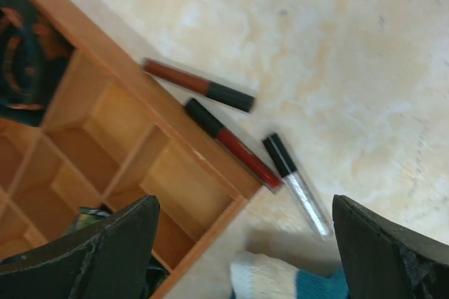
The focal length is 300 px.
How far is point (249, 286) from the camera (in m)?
0.23
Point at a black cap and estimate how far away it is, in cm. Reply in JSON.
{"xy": [272, 144], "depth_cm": 23.0}
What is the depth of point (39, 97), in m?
0.24
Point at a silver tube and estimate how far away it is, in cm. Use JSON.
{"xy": [294, 180], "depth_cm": 23.2}
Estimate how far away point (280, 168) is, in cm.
23.1
